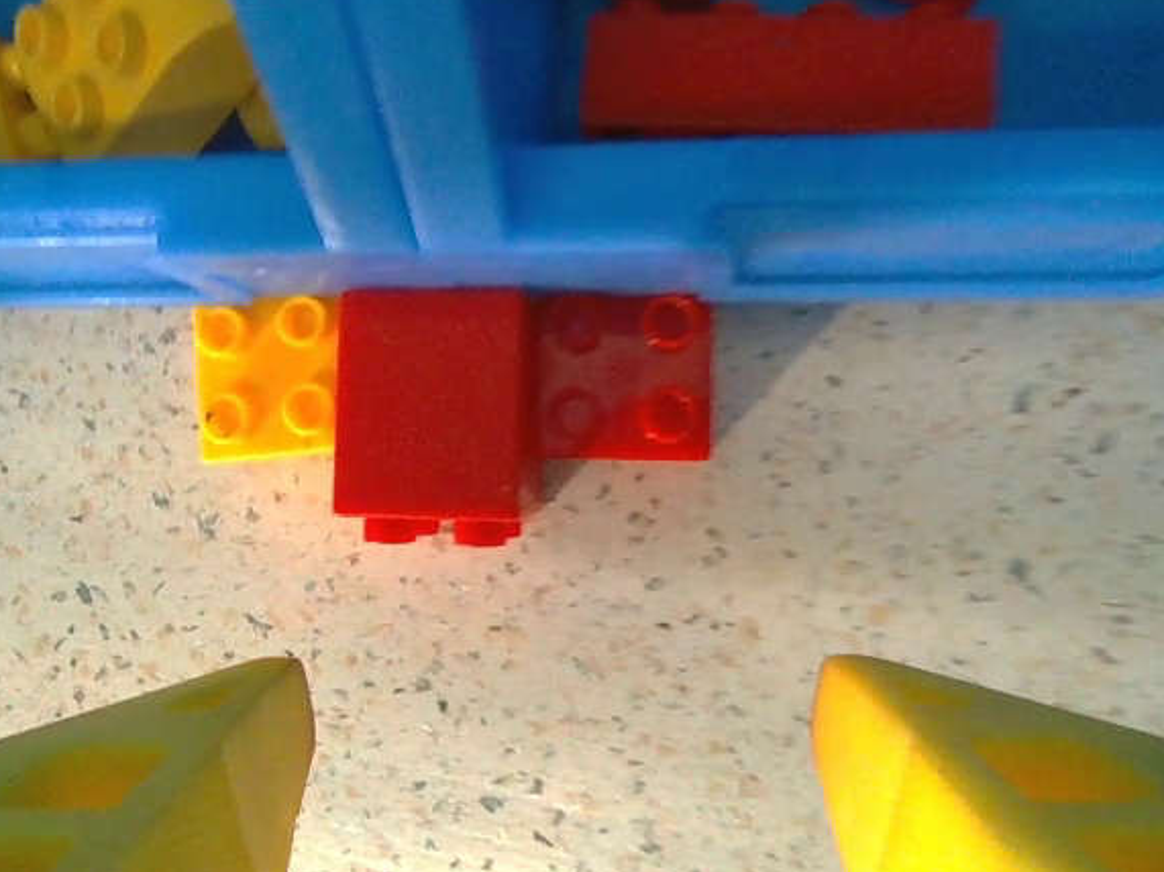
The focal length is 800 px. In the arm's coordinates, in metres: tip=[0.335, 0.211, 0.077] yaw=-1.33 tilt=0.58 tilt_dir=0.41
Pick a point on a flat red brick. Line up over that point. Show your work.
Flat red brick: at (626, 379)
Going straight down, the gripper lands at: (598, 617)
Offset right in the picture ≈ 0.008 m
Offset up in the picture ≈ 0.043 m
Picture right, in the arm's axes = (cos(yaw), sin(yaw)) = (cos(-1.33), sin(-1.33)) = (0.238, -0.971)
Picture up, in the arm's axes = (-sin(yaw), cos(yaw)) = (0.971, 0.238)
Move = offset right × picture right + offset up × picture up = 0.008 × (0.238, -0.971) + 0.043 × (0.971, 0.238) = (0.044, 0.002) m
Goal = tip + move = (0.335, 0.211) + (0.044, 0.002) = (0.379, 0.213) m
Distance to move = √(0.044² + 0.002²) = 0.044 m
Lined up to begin with (within 0.02 m)? 0.044 ≥ 0.02, so no
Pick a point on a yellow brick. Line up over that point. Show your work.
Yellow brick: at (268, 384)
Going straight down, the gripper lands at: (598, 617)
Offset right in the picture ≈ -0.059 m
Offset up in the picture ≈ 0.045 m
Picture right, in the arm's axes = (cos(yaw), sin(yaw)) = (cos(-1.33), sin(-1.33)) = (0.238, -0.971)
Picture up, in the arm's axes = (-sin(yaw), cos(yaw)) = (0.971, 0.238)
Move = offset right × picture right + offset up × picture up = -0.059 × (0.238, -0.971) + 0.045 × (0.971, 0.238) = (0.030, 0.068) m
Goal = tip + move = (0.335, 0.211) + (0.030, 0.068) = (0.365, 0.279) m
Distance to move = √(0.030² + 0.068²) = 0.074 m
Lined up to begin with (within 0.02 m)? 0.074 ≥ 0.02, so no
